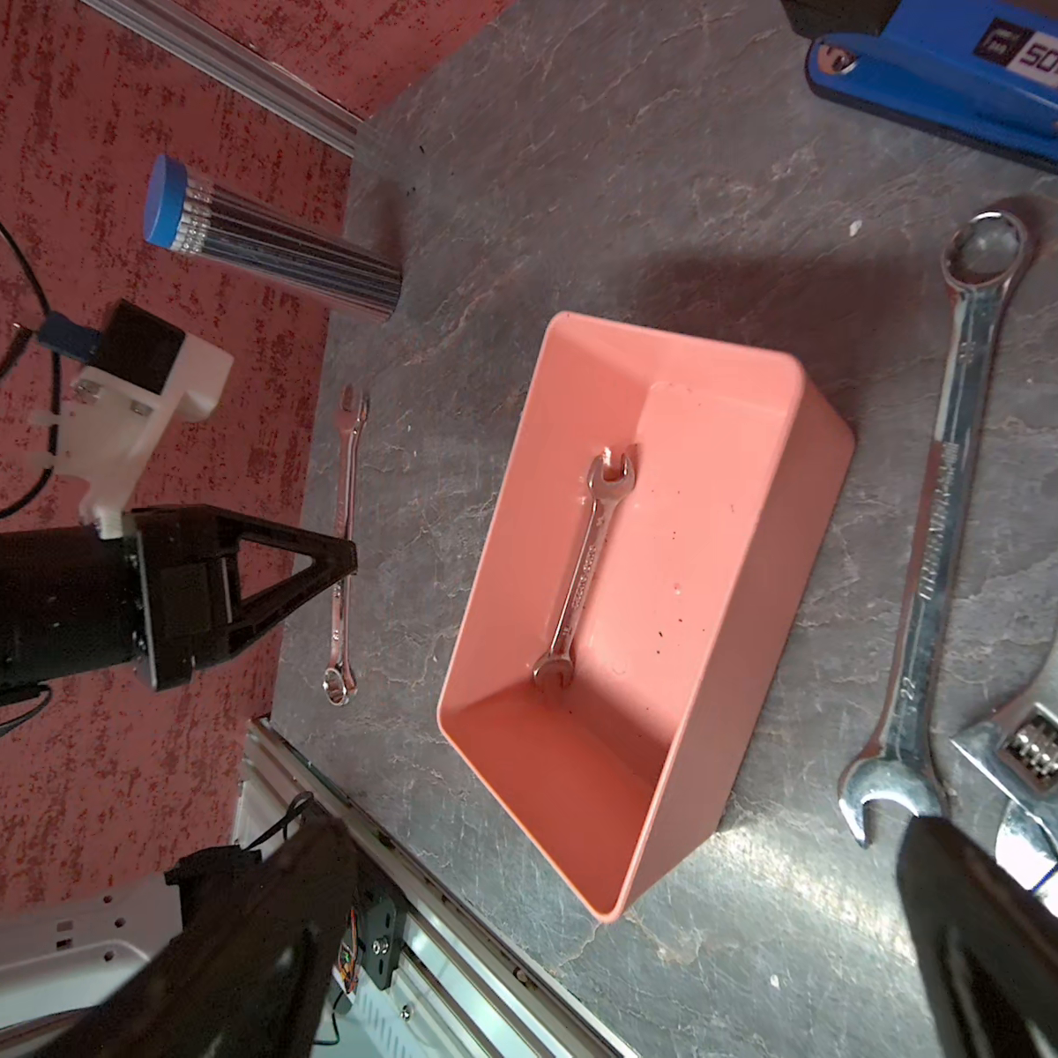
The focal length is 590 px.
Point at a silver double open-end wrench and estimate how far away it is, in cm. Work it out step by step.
Location: (611, 479)
Opposite edges: (551, 690), (615, 465)
Apparent size = √((615 − 551)² + (690 − 465)²) = 234 px
Actual size ≈ 14.4 cm
Depth = focal length × actual size / apparent size = 590 × 14.4 / 234 = 36.3 cm
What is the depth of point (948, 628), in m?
0.254
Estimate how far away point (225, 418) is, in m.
0.718
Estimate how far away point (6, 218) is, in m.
0.570
